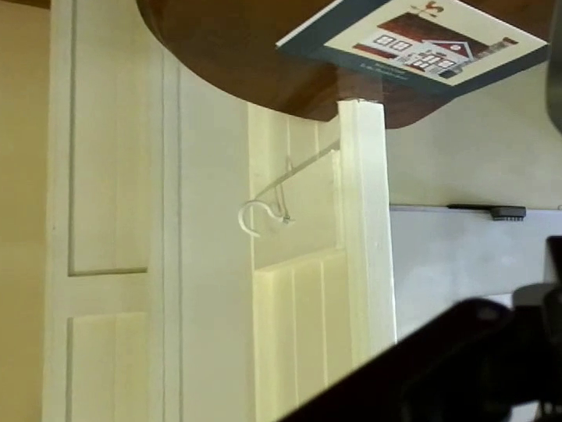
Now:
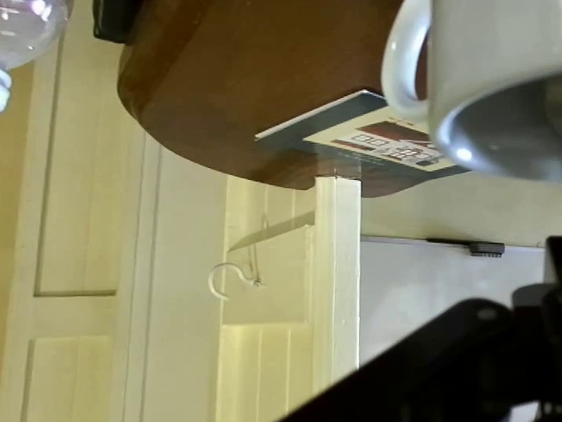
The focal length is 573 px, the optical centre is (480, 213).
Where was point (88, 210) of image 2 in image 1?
[113, 190]
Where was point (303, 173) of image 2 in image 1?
[325, 97]
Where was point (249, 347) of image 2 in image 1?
[282, 291]
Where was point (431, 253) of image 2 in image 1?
[452, 220]
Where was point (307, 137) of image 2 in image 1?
[329, 42]
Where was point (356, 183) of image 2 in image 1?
[379, 106]
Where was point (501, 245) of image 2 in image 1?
[522, 209]
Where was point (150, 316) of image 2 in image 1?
[181, 290]
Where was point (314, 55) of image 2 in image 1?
out of view
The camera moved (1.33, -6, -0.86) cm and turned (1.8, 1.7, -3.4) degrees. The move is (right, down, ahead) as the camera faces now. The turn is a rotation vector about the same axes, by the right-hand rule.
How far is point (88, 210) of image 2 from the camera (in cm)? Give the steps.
Same point in image 1: (113, 190)
Lens distortion: small
Corrected for the turn = (113, 190) rotated by (-1.8, -1.7, 3.4) degrees = (91, 185)
Shift in y = 185 - 210 = -25 px
Pixels from centre = 185 - 213 = -28 px
Depth = (focal length × move down - pixels from centre × move ahead) / shift = (573 × (-6) - (-28) × (-0.86)) / (-25) = (-3438 - 24.08) / (-25) = -3462.08 / (-25) = 138.5 cm
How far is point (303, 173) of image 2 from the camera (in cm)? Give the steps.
Same point in image 1: (325, 97)
Lens distortion: small
Corrected for the turn = (325, 97) rotated by (-1.8, -1.7, 3.4) degrees = (314, 105)
Shift in y = 105 - 173 = -68 px
Pixels from centre = 105 - 213 = -108 px
Depth = (focal length × move down - pixels from centre × move ahead) / shift = (573 × (-6) - (-108) × (-0.86)) / (-68) = (-3438 - 92.88) / (-68) = -3530.88 / (-68) = 51.9 cm
